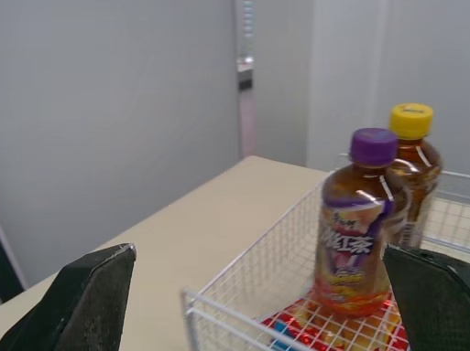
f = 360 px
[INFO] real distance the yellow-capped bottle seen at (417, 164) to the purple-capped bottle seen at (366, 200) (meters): 0.06
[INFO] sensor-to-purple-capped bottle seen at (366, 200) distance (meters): 0.23
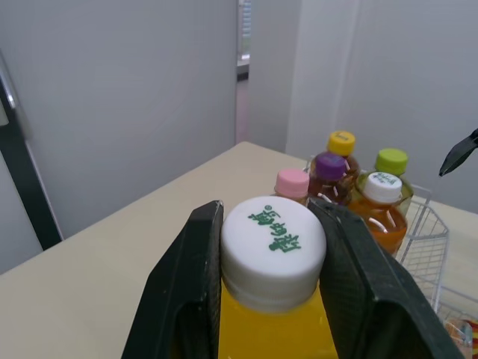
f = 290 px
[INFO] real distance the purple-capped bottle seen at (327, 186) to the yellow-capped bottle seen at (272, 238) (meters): 0.27
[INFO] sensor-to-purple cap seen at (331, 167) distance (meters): 0.32
